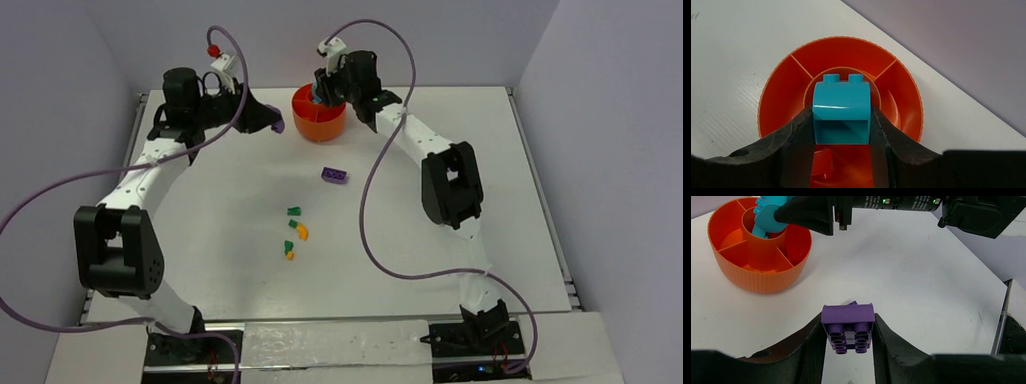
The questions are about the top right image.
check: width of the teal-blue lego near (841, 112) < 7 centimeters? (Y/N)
Y
